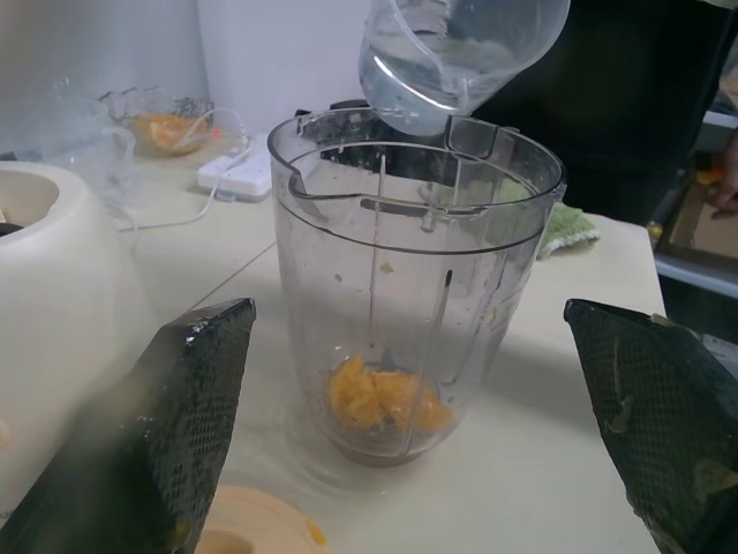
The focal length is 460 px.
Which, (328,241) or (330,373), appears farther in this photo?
(330,373)

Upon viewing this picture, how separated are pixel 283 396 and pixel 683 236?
108.9 cm

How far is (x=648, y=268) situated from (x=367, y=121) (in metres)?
0.41

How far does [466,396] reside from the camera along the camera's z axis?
23.8 centimetres

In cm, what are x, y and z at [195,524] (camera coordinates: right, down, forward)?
(-2.6, 3.8, 6.9)

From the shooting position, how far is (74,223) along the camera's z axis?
18.5cm

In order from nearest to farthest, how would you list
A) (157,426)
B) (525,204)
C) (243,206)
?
(157,426) → (525,204) → (243,206)

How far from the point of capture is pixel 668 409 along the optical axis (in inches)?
2.64

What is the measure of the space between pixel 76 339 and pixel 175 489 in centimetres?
15.4

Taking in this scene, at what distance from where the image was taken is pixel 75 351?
0.609 ft

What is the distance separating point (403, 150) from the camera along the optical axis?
248 mm

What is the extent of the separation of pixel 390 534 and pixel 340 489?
35mm

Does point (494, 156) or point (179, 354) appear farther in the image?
point (494, 156)

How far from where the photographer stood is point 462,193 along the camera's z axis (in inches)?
9.64

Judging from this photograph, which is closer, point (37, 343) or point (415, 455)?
point (37, 343)

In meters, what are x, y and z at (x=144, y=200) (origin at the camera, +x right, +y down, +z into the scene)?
(-0.249, -0.087, 0.510)

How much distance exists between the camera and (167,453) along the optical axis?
0.06 m

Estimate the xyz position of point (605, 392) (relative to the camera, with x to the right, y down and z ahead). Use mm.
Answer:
(45, 21, 83)

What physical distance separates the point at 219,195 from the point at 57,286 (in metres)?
0.37

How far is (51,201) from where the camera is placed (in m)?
0.20

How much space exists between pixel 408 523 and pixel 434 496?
22 millimetres

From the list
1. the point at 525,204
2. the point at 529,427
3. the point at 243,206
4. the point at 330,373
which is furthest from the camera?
the point at 243,206

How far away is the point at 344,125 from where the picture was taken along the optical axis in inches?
9.14
